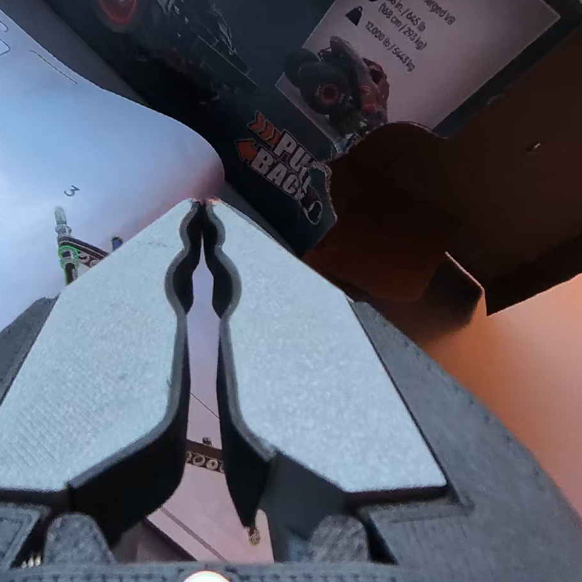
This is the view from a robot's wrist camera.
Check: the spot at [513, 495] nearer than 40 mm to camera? no
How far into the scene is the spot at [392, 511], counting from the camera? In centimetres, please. 6.8 cm
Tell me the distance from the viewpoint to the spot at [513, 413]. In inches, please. 11.2 in
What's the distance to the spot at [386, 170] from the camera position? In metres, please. 0.275 m
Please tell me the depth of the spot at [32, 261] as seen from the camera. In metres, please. 0.147 m
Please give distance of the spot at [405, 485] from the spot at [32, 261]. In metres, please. 0.126 m
